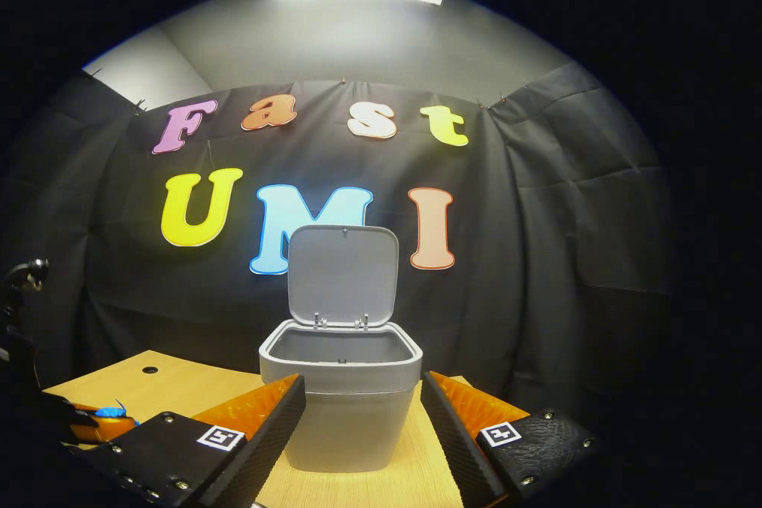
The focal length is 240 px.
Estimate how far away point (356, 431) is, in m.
0.242
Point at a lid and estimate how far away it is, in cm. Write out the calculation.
Location: (341, 273)
Opposite edges: (288, 274), (396, 277)
Span in pixels = sqrt((396 - 288)^2 + (277 - 274)^2) = 108 px
Actual span ≈ 19.3 cm
Depth = focal length * actual span / span in pixels = 240 * 19.3 / 108 = 42.9 cm
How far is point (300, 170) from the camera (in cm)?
66.7
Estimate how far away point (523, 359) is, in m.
0.711
